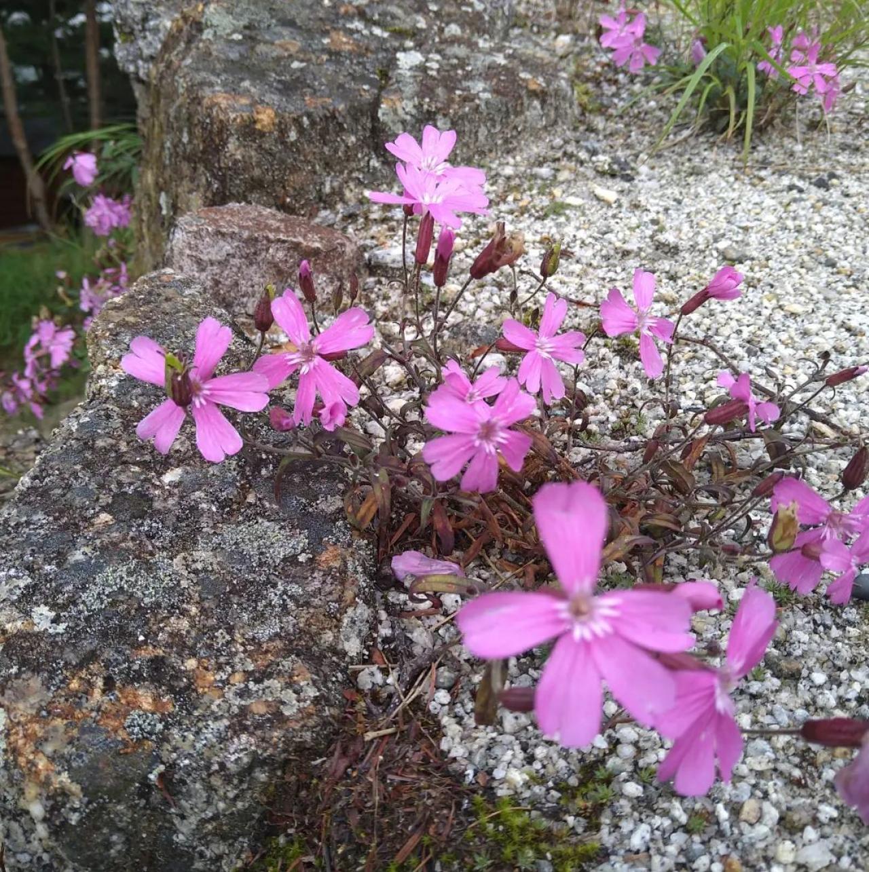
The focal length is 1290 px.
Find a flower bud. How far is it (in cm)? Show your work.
Position in the image: (442, 256)
Edge pixels: (437, 287), (447, 226)
Apparent size = sqrt((447 - 437)^2 + (287 - 226)^2) = 62 px
True size ≈ 1.9 cm
Distance from the camera = focal length * true size / apparent size = 1290 * 1.9 / 62 = 39.5 cm
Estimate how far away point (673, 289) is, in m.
0.516
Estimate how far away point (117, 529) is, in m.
0.400
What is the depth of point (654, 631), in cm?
30.0
